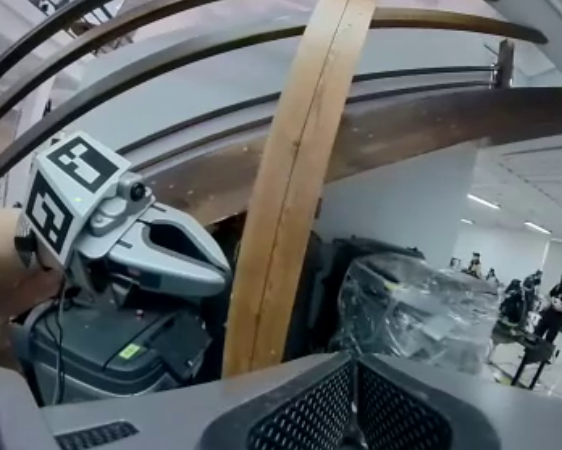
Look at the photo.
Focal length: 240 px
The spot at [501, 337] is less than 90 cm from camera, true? no
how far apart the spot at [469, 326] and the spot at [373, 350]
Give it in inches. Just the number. 16.0
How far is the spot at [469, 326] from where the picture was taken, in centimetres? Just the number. 72.8
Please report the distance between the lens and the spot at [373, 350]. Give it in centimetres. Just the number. 84.5
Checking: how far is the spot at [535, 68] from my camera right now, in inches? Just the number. 76.3
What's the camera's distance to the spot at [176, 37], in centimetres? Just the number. 145.8
